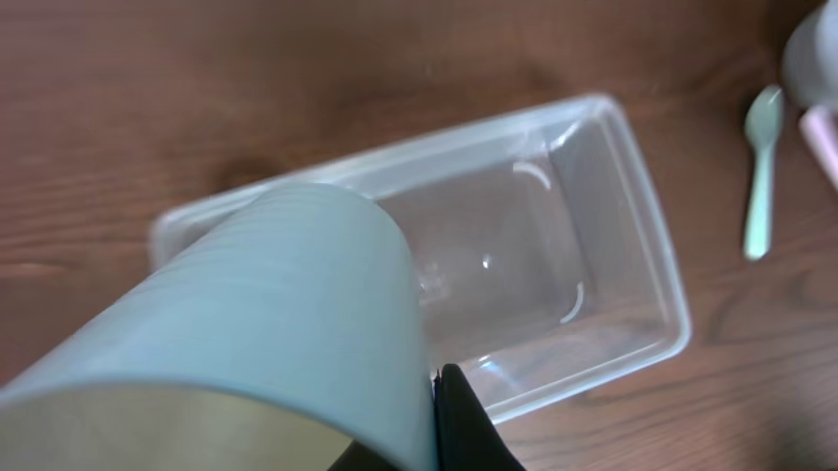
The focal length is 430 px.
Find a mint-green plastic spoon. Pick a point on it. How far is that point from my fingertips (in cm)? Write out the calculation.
Where the fingertips would meet: pixel (418, 386), depth ≈ 9.5 cm
Mint-green plastic spoon: pixel (764, 122), depth ≈ 40.9 cm
Ahead = object depth − fingertip depth = 40.9 − 9.5 = 31.4 cm
Right of the fingertips ≈ 33.3 cm
Down from the fingertips ≈ -14.4 cm
Distance = √(ahead² + right² + down²) = √(31.4² + 33.3² + (-14.4)²) = 48.0 cm
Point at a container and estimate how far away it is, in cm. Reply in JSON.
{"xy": [516, 191], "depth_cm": 37.7}
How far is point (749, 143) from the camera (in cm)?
40.9
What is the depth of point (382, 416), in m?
0.067
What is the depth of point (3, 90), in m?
0.333
